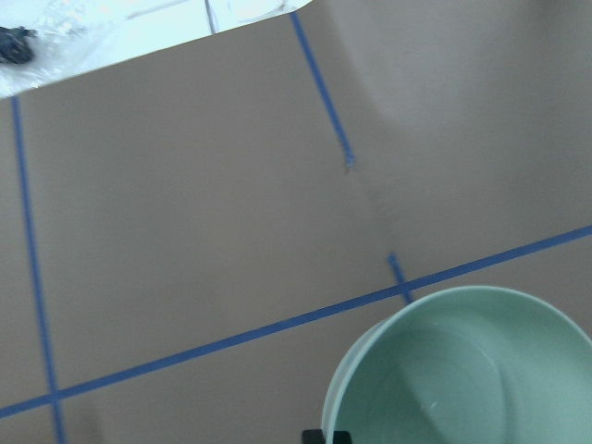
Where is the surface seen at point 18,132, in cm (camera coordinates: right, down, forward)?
(-32.6, -10.8, 50.3)

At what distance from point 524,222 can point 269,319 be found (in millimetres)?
293

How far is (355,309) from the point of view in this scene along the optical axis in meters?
0.441

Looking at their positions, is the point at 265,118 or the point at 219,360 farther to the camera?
the point at 265,118

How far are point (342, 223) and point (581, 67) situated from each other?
0.361 m

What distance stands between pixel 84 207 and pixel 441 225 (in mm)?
392

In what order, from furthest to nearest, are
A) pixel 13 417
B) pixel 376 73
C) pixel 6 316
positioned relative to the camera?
pixel 376 73, pixel 6 316, pixel 13 417

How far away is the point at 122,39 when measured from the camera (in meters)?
0.680

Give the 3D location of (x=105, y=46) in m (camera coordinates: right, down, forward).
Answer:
(-0.301, -0.281, 0.678)

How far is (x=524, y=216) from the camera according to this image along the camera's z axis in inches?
18.48

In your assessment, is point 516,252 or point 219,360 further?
point 516,252

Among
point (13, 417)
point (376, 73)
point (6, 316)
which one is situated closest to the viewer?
point (13, 417)

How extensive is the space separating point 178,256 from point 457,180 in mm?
317

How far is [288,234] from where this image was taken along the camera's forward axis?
1.526ft

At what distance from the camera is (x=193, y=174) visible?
0.487 metres

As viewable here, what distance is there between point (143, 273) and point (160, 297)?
0.032 metres

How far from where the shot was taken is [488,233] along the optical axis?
0.464 m

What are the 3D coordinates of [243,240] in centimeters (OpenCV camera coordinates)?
(-5.7, 1.8, 46.3)

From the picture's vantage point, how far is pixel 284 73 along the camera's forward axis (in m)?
0.525

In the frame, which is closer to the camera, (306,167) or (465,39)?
(306,167)

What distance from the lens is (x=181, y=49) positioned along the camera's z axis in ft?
1.761

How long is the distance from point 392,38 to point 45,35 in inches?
21.56

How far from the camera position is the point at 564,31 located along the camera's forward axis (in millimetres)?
541
